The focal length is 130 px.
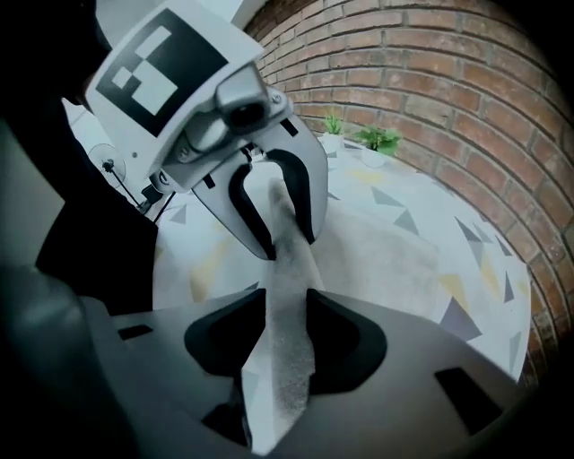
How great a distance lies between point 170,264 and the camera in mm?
171

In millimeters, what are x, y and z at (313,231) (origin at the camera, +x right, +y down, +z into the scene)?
(23, 5, 127)

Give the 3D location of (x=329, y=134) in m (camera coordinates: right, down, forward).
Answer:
(0.119, -0.272, 0.343)

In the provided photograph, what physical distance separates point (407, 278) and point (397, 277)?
0.01 metres

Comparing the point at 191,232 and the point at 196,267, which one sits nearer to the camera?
the point at 196,267

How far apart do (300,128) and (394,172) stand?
307 millimetres

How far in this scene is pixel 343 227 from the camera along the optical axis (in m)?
0.18

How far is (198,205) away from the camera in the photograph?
26.0 centimetres

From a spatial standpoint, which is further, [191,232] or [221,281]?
[191,232]

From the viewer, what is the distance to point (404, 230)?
163mm

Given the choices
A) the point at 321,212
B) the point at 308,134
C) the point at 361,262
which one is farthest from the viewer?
the point at 361,262

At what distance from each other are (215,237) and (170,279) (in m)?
0.09

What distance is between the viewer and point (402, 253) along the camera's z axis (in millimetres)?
143

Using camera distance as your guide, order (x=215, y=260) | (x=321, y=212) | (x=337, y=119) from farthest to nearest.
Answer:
(x=337, y=119)
(x=215, y=260)
(x=321, y=212)

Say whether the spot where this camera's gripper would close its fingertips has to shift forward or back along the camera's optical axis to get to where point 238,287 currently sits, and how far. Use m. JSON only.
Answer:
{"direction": "forward", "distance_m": 0.036}

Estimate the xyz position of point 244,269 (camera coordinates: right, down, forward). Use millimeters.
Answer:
(-54, 52, 157)

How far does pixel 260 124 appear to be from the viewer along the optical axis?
0.07 m

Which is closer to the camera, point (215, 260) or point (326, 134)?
point (215, 260)

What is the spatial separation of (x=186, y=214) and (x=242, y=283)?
0.21m

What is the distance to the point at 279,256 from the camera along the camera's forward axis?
129 mm

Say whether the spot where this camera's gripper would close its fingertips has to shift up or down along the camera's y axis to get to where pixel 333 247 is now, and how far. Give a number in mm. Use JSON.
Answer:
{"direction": "up", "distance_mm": 27}

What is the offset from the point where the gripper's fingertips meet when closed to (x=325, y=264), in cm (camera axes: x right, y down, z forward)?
(4.9, -1.0, 4.4)

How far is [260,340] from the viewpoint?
4.36 inches

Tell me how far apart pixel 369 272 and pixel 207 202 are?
17.3 cm

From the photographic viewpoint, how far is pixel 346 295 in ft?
0.41

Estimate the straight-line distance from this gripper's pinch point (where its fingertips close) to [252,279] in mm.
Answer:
55

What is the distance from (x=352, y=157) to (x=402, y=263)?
0.30 metres
